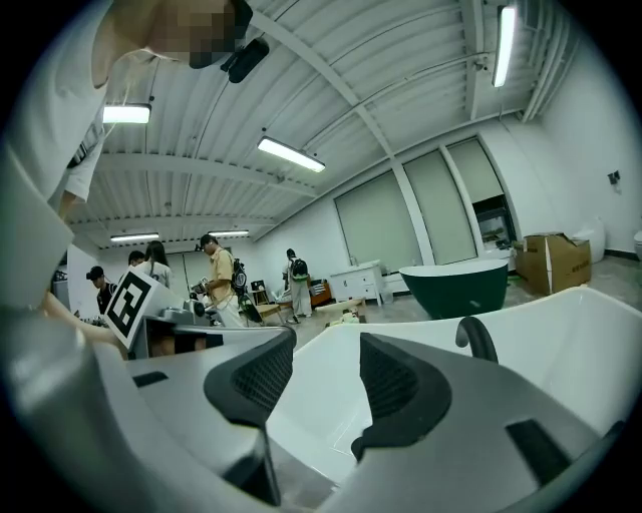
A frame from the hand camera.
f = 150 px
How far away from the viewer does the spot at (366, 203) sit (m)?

~3.224 meters

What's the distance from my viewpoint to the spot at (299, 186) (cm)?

~320.8 centimeters

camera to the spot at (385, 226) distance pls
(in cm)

~302.2 centimeters

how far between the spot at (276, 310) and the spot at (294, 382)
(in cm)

~255.1 centimeters

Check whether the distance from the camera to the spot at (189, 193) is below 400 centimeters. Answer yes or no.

Yes

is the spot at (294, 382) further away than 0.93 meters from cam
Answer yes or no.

No

